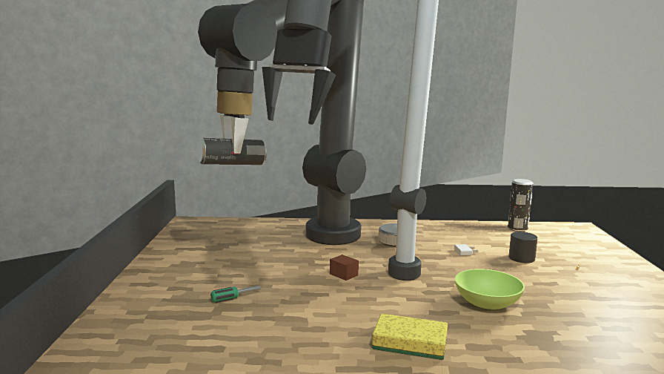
(1) Does the bowl at pixel (x=489, y=286) lie farther from the camera than the can at pixel (x=520, y=205)?
Solution: No
(2) How long would a straight line from the bowl at pixel (x=489, y=286) to the can at pixel (x=520, y=205) be in mm?
Solution: 426 mm
(3) The charger at pixel (x=465, y=249) — depth in mm?
Solution: 1274 mm
(4) Measure the straight-line distance from the screwdriver at pixel (x=230, y=293) to the charger at pixel (x=465, y=249). (Unit: mm)
Solution: 563 mm
(5) How far does the spot at (x=466, y=286) sit from the spot at (x=179, y=224) in mm?
Solution: 790 mm
(6) Depth estimate for the screwdriver at pixel (x=230, y=293), please. (Unit: mm)
Solution: 1024 mm
